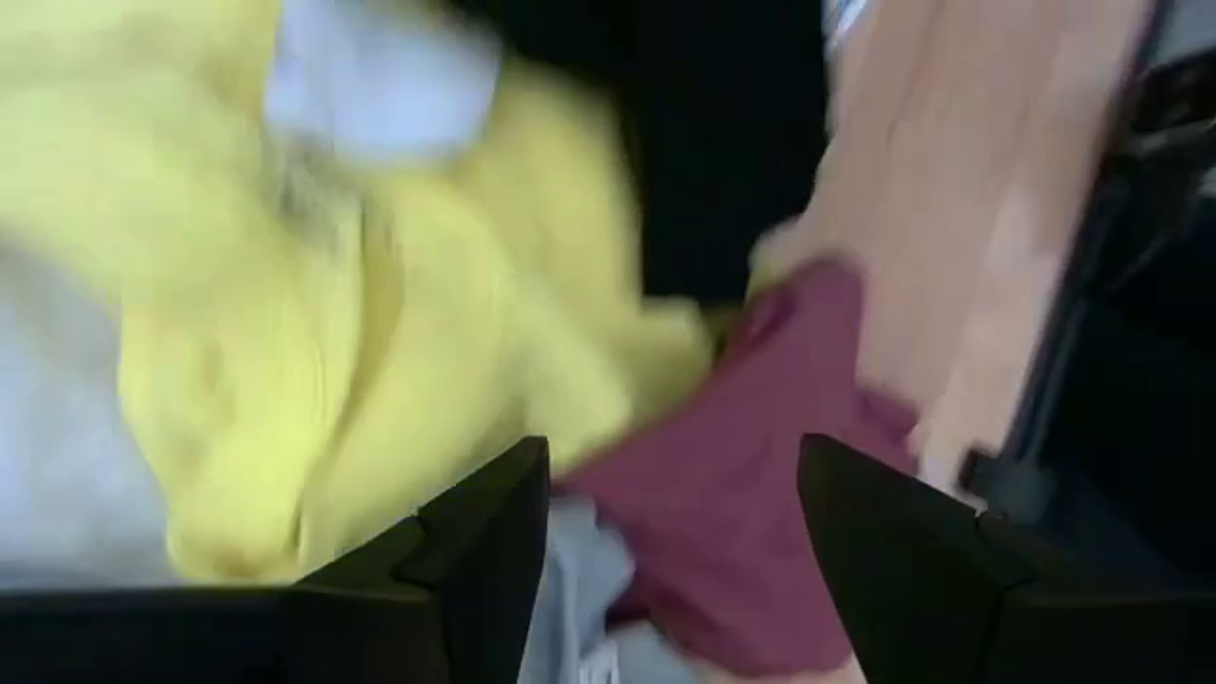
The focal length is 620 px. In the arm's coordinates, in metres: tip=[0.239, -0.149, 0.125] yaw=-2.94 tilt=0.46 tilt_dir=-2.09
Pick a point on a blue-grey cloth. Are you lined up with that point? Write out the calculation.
Blue-grey cloth: pixel (589, 563)
Spot straight below the gripper: (590, 420)
Gap right in the image ≈ 0.005 m
Gap up in the image ≈ -0.045 m
Image right, in the arm's axes = (cos(yaw), sin(yaw)) = (cos(-2.94), sin(-2.94)) = (-0.980, -0.200)
Image up, in the arm's axes = (-sin(yaw), cos(yaw)) = (0.200, -0.980)
Move = gap right · image right + gap up · image up = 0.005 · (-0.980, -0.200) + (-0.045) · (0.200, -0.980) = (-0.014, 0.043) m
Target = tip + move = (0.239, -0.149) + (-0.014, 0.043) = (0.225, -0.106) m
Length of the move = √((-0.014)² + 0.043²) = 0.045 m
Lined up (within 0.02 m)? 0.045 ≥ 0.02, so no
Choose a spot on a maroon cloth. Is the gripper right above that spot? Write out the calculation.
Maroon cloth: pixel (694, 485)
Spot straight below the gripper: (590, 420)
Gap right in the image ≈ 0.032 m
Gap up in the image ≈ -0.021 m
Image right, in the arm's axes = (cos(yaw), sin(yaw)) = (cos(-2.94), sin(-2.94)) = (-0.980, -0.200)
Image up, in the arm's axes = (-sin(yaw), cos(yaw)) = (0.200, -0.980)
Move = gap right · image right + gap up · image up = 0.032 · (-0.980, -0.200) + (-0.021) · (0.200, -0.980) = (-0.036, 0.014) m
Target = tip + move = (0.239, -0.149) + (-0.036, 0.014) = (0.203, -0.135) m
Length of the move = √((-0.036)² + 0.014²) = 0.039 m
Lined up (within 0.02 m)? 0.039 ≥ 0.02, so no
